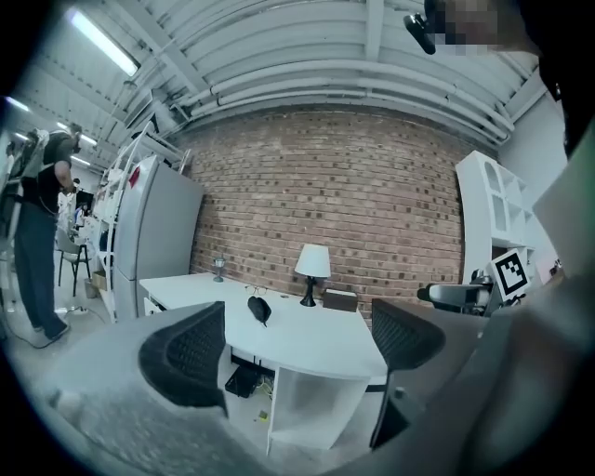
sensor-to-point at (415, 249) distance:
827 millimeters
closest between the point at (244, 302) and the point at (250, 142):
The point at (244, 302)
distance from camera to the point at (230, 141):
1266 millimeters
the point at (256, 197) camera range:
1100 millimeters
range to the point at (213, 183):
1217 millimeters
